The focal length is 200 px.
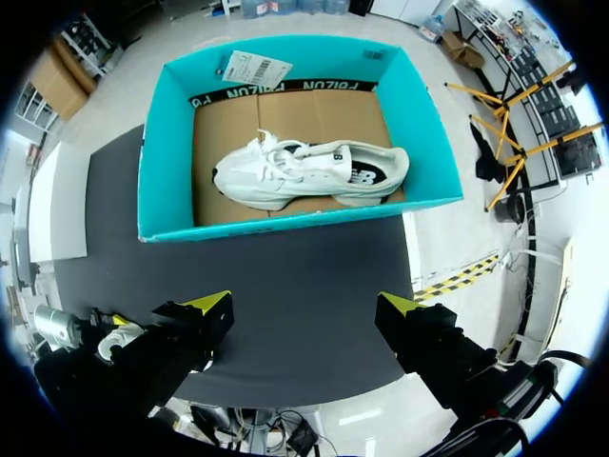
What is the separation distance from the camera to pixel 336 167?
0.789 feet

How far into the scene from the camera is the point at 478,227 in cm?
120.8

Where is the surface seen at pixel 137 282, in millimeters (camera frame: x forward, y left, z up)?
(309, 366, -125)

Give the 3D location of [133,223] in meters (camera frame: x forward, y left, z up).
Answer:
(0.317, 0.373, 0.003)

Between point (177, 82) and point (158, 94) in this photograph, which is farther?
point (177, 82)

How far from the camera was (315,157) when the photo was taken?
0.252 meters

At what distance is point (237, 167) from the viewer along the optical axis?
0.269 metres

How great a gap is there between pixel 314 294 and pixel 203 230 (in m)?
0.225

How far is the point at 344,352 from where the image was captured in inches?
13.07

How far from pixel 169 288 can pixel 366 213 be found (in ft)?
1.230

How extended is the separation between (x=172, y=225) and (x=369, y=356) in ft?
1.410

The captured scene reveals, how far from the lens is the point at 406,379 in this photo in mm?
1094

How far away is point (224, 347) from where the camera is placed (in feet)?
1.034

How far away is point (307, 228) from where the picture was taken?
341 millimetres

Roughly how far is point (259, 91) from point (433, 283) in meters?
1.438

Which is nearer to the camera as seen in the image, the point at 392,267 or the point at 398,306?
the point at 398,306
